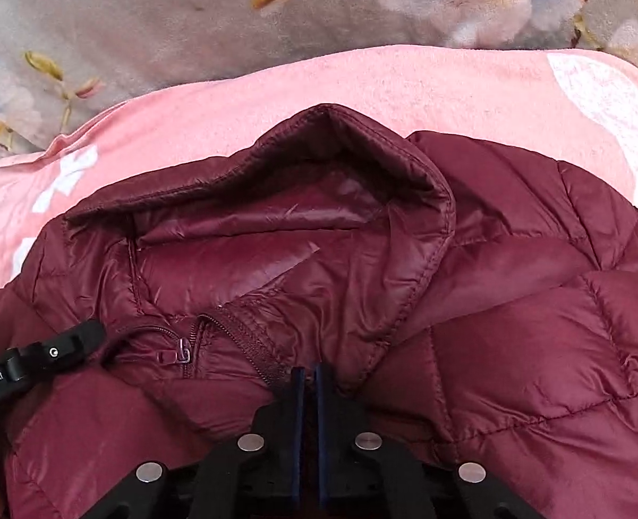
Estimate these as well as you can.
depth from camera for the pink towel at (422, 83)
Answer in cm. Tell me briefly.
Estimated at 20.6 centimetres.
In terms of distance from the camera, does the maroon quilted puffer jacket at (554, 339) exceed the point at (502, 192)? Answer yes or no.
no
The point at (549, 59) is further than the point at (551, 279) by how much? Answer in cm. Tell me briefly.
Something like 9.8 centimetres.
Which is at a greater distance from the camera, the point at (358, 22) or the point at (558, 254)? Tell me briefly.
the point at (358, 22)
Verify: the point at (504, 332) has smaller depth from the camera than the point at (111, 323). Answer yes or no.
yes
